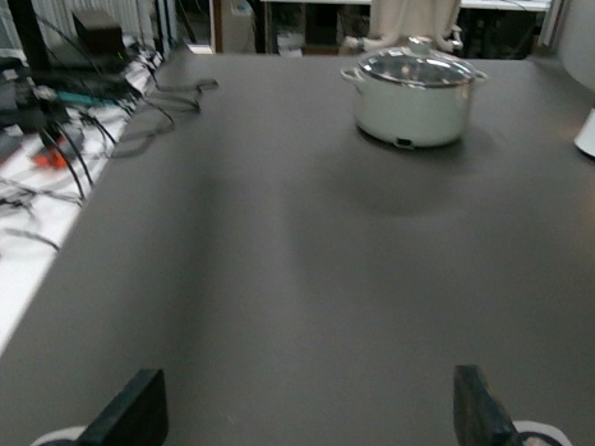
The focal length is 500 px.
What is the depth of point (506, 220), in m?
0.79
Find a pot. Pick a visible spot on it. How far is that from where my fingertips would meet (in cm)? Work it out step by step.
Where the fingertips would meet: pixel (311, 398), depth: about 16.4 cm
Pot: pixel (416, 90), depth: about 91.3 cm
Forward = object depth - fingertip depth = 91.3 - 16.4 = 74.9 cm
Right of the fingertips: about 14.7 cm
Down from the fingertips: about -28.5 cm
Straight-line distance = sqrt(forward^2 + right^2 + down^2) = sqrt(74.9^2 + 14.7^2 + (-28.5)^2) = 81.5 cm
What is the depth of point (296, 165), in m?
0.92
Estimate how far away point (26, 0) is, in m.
0.95
